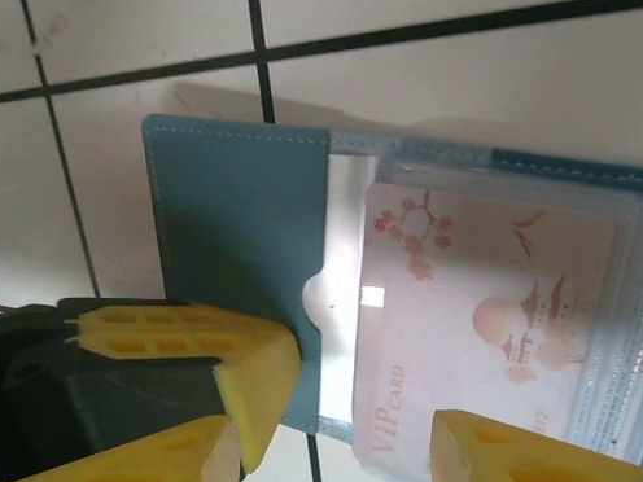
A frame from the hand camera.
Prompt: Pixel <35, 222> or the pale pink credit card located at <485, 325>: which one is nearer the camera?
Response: The pale pink credit card located at <485, 325>

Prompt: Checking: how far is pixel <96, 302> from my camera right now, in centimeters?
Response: 15.8 cm

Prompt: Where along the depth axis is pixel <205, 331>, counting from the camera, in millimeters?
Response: 148 mm

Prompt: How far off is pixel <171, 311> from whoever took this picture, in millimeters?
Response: 161 mm

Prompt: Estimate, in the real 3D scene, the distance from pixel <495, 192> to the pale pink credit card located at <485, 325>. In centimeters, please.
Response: 3.3 cm

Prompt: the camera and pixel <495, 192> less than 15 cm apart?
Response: Yes

